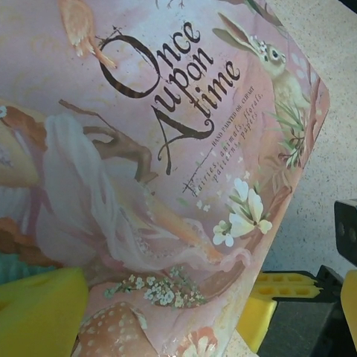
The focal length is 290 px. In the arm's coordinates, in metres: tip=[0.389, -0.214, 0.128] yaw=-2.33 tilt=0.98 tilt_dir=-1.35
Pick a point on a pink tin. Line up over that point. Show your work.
Pink tin: at (157, 149)
Spot straight below the gripper: (161, 279)
Gap right in the picture ~ -0.009 m
Gap up in the picture ~ 0.053 m
Picture right, in the arm's axes = (cos(yaw), sin(yaw)) = (cos(-2.33), sin(-2.33)) = (-0.688, -0.725)
Picture up, in the arm's axes = (-sin(yaw), cos(yaw)) = (0.725, -0.688)
Move = gap right * picture right + gap up * picture up = -0.009 * (-0.688, -0.725) + 0.053 * (0.725, -0.688) = (0.045, -0.030) m
Goal = tip + move = (0.389, -0.214) + (0.045, -0.030) = (0.434, -0.244) m
Distance to move = sqrt(0.045**2 + (-0.030)**2) = 0.054 m
Lined up to begin with (within 0.02 m)? 0.054 >= 0.02, so no
